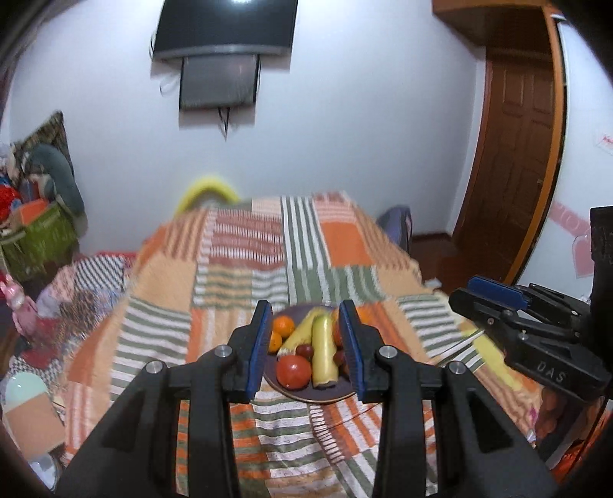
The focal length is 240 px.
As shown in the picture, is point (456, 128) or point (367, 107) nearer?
point (367, 107)

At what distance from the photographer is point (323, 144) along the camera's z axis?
1294 mm

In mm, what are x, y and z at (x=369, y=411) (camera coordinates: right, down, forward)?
(84, 222, 253)

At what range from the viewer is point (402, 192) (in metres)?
1.662

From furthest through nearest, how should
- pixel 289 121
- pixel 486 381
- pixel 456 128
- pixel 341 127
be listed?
pixel 456 128 → pixel 341 127 → pixel 289 121 → pixel 486 381

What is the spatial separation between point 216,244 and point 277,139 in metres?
0.917

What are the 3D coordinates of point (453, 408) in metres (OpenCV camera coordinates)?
(0.042, 0.047, 0.046)

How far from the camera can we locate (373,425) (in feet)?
0.765

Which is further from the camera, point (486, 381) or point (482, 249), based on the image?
point (482, 249)

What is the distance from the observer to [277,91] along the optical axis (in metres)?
1.054

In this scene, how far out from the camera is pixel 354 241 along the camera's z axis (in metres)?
0.619

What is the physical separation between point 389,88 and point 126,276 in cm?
169.8

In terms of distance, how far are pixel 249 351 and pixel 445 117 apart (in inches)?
80.40

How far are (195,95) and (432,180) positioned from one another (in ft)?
5.882

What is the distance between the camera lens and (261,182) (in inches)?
51.27

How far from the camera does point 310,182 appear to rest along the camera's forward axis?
1401 millimetres

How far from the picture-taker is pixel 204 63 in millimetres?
790

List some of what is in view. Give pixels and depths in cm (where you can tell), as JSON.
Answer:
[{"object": "dark grape", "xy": [305, 350], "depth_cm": 30.7}, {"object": "brown door", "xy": [513, 153]}, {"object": "bedspread", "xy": [236, 276], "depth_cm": 46.6}, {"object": "tomato", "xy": [294, 372], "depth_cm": 27.3}]
